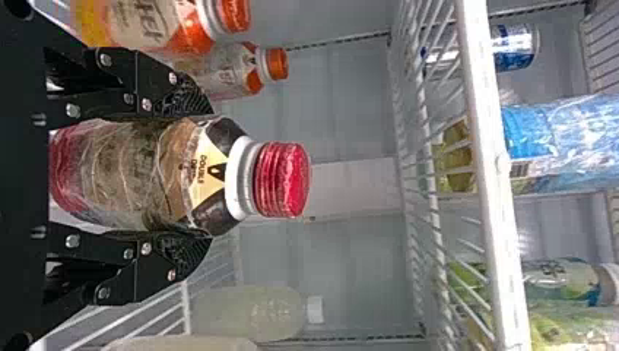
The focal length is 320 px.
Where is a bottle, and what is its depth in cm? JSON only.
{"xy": [154, 174], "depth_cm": 14.7}
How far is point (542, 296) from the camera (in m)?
0.307
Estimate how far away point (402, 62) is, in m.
0.418
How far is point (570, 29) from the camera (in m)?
0.471
